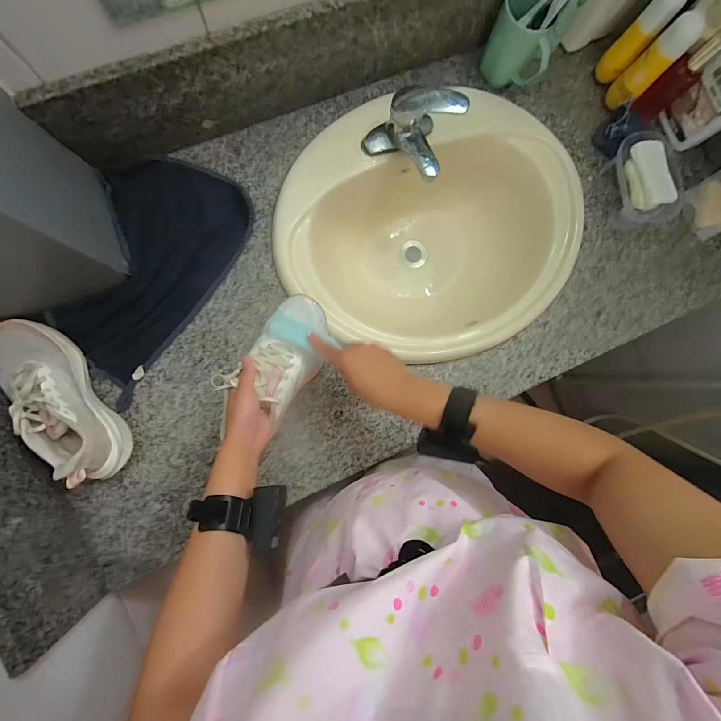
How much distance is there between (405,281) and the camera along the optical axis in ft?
2.49

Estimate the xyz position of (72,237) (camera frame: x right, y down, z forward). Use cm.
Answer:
(-34.4, -14.6, 42.6)

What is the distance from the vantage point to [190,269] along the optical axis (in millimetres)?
562

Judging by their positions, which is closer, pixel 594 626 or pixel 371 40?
pixel 594 626

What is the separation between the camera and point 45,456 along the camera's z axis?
45.6cm

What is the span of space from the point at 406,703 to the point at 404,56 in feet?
2.59

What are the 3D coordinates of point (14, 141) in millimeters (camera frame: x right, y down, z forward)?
(-384, -243, 397)

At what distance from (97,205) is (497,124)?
645 millimetres

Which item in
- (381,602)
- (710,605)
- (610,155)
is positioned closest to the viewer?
(710,605)

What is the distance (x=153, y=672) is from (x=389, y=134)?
2.309ft

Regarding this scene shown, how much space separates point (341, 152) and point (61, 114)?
1.218 ft

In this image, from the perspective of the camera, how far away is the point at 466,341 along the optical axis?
605mm

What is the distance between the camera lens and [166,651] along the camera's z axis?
0.995 ft

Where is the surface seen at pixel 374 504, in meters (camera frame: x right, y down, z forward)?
(0.016, 0.167, 0.415)

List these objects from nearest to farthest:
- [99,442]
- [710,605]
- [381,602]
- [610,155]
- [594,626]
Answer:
1. [710,605]
2. [594,626]
3. [381,602]
4. [99,442]
5. [610,155]

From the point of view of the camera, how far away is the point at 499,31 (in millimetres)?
555

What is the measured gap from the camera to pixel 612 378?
1084 mm

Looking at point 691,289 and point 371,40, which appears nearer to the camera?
point 371,40

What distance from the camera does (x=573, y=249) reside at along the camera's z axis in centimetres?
60.8

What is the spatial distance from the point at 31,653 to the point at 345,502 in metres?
0.37

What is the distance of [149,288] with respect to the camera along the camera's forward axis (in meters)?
0.55

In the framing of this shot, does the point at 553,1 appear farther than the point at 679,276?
No

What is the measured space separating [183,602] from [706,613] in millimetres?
380
